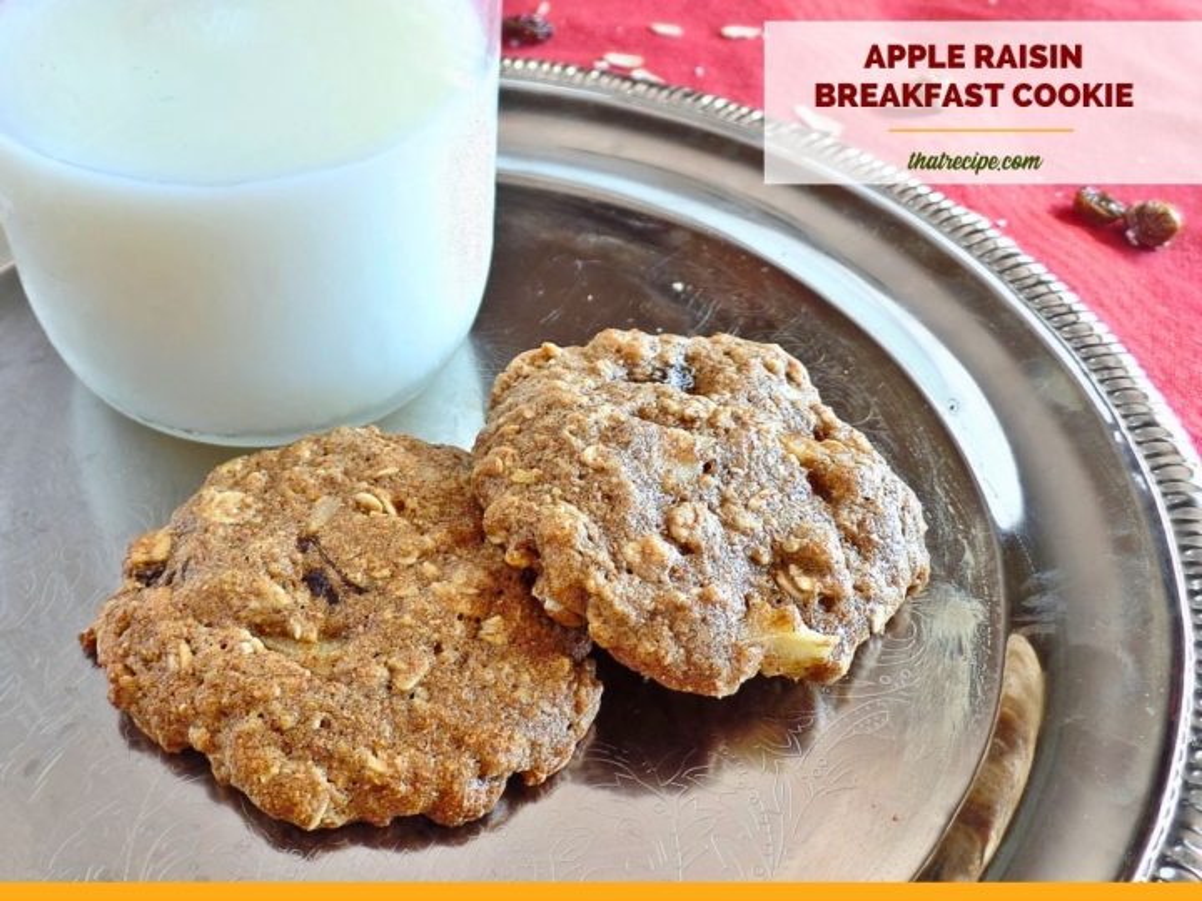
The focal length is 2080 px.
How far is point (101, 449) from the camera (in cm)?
37.5
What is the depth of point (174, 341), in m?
0.340
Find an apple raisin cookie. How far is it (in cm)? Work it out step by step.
Position in the image: (344, 639)
Edges: (129, 569), (595, 714)
Size in the image = sqrt((595 - 129)**2 + (714 - 569)**2) = 488 px
True size ~ 7.4 cm
Depth = focal length * true size / size in the image = 2080 * 7.4 / 488 = 31.5 cm
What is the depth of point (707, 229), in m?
0.425
